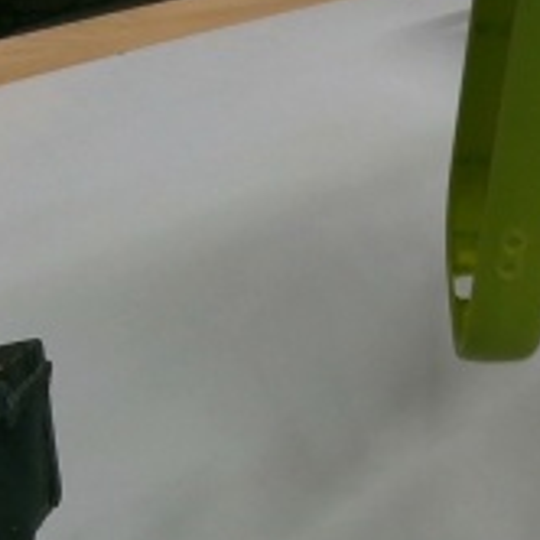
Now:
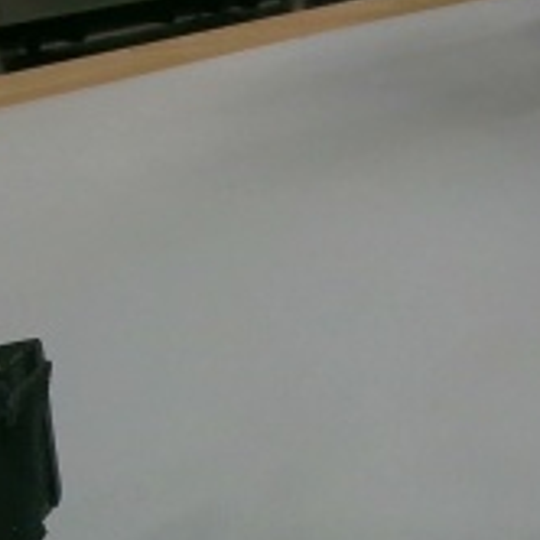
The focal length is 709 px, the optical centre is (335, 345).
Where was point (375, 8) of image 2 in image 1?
[223, 5]
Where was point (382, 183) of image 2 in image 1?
[161, 277]
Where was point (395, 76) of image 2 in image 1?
[215, 111]
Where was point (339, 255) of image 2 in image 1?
[81, 394]
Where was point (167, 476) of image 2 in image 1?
out of view
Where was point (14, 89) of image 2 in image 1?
out of view
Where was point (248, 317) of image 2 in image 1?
out of view
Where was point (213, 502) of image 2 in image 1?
out of view
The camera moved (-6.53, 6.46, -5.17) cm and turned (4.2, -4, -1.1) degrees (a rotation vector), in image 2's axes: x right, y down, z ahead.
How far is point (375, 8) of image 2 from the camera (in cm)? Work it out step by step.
Match in image 1: (223, 5)
Lens distortion: small
Corrected for the turn = (223, 5) rotated by (-4.2, 4, 1.1) degrees = (282, 68)
Shift in x = 282 - 375 = -93 px
Pixels from centre = 282 - 335 = -53 px
Depth = (focal length × move right - pixels from centre × move ahead) / shift = (709 × (-6.53) - (-53) × (-5.17)) / (-93) = (-4629.77 - 274.01) / (-93) = -4903.78 / (-93) = 52.7 cm
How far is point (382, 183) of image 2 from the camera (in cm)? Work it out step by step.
Match in image 1: (161, 277)
Lens distortion: small
Corrected for the turn = (161, 277) rotated by (-4.2, 4, 1.1) degrees = (214, 327)
Shift in x = 214 - 382 = -168 px
Pixels from centre = 214 - 335 = -121 px
Depth = (focal length × move right - pixels from centre × move ahead) / shift = (709 × (-6.53) - (-121) × (-5.17)) / (-168) = (-4629.77 - 625.57) / (-168) = -5255.34 / (-168) = 31.3 cm
